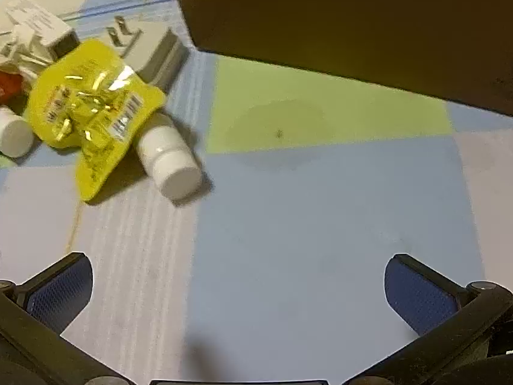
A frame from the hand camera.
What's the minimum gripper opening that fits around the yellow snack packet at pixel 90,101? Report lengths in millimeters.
It measures about 71 millimeters.
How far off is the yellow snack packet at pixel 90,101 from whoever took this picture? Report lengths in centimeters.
I'd estimate 27.1 centimeters.
